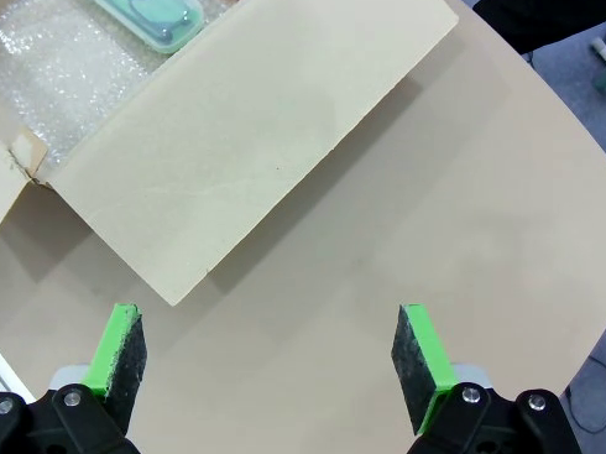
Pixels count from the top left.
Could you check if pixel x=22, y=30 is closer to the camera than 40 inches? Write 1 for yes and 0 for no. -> 1
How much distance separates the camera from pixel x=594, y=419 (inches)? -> 44.4 inches
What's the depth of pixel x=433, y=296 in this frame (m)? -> 0.387 metres
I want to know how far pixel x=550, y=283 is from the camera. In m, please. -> 0.399 metres
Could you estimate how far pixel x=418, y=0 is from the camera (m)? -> 0.341 metres
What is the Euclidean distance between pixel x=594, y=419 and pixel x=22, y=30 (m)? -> 1.668 metres
